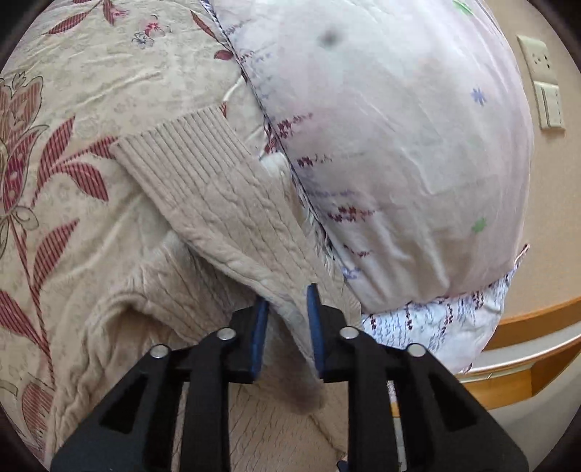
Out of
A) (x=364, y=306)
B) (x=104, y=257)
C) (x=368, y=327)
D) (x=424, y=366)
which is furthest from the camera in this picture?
(x=368, y=327)

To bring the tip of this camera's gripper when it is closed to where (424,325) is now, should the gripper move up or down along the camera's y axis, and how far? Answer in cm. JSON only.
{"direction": "down", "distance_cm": 12.0}

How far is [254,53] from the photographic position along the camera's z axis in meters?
0.13

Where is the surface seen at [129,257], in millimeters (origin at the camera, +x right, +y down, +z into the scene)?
(-81, 11, 92)

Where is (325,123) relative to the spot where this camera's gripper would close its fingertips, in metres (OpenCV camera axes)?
(0.026, -0.115, 0.011)

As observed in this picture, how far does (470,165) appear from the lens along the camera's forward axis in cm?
12.5

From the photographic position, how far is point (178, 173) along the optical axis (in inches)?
4.30

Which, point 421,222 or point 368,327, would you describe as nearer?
point 421,222

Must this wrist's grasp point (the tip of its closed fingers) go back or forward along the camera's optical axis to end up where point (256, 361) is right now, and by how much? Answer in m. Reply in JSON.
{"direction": "back", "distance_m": 0.063}

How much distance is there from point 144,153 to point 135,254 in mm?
54

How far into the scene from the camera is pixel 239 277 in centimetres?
9.8

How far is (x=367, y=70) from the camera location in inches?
4.37

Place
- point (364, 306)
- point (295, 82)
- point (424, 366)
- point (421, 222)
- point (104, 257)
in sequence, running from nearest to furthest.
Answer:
point (424, 366) → point (104, 257) → point (295, 82) → point (421, 222) → point (364, 306)

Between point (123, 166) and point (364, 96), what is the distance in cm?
15.4

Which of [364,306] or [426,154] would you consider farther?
[364,306]

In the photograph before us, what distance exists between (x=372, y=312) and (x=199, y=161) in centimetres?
29.2

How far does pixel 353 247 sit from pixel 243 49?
20.8cm

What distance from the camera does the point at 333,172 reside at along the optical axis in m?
0.17

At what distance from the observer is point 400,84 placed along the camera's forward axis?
0.11 meters

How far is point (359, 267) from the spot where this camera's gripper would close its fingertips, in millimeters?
131

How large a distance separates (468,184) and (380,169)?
0.08 metres

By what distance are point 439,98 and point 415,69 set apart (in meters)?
0.03

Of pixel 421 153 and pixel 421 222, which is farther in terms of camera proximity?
pixel 421 222

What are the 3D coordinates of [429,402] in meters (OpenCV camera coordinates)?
(0.040, 0.047, 0.040)

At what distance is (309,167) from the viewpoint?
0.17m

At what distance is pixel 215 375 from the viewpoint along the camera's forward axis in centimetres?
5.6

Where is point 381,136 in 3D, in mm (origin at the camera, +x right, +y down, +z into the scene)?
(64, -70, 134)
